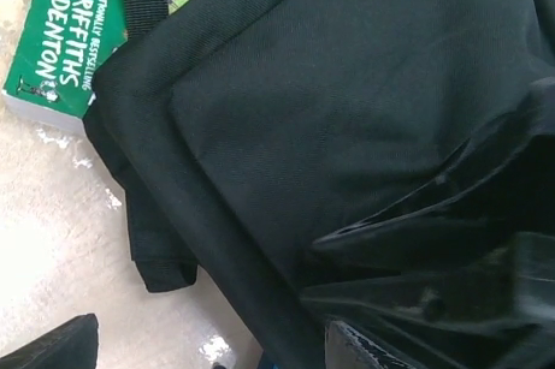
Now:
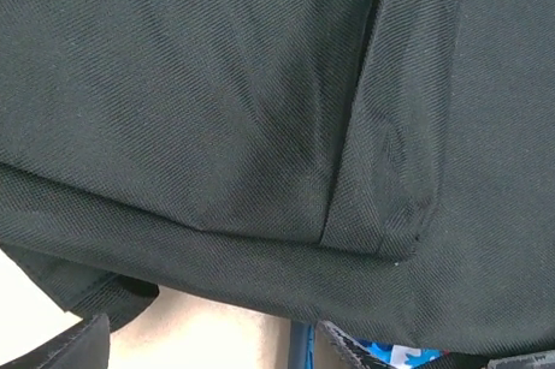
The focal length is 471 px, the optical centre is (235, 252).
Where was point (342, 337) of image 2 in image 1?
on the gripper
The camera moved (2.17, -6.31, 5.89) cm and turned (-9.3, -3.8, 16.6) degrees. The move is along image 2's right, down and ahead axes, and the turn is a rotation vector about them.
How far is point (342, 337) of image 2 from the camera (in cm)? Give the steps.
In image 1: it moves with the camera, so can't triangulate
Depth ≈ 12.5 cm
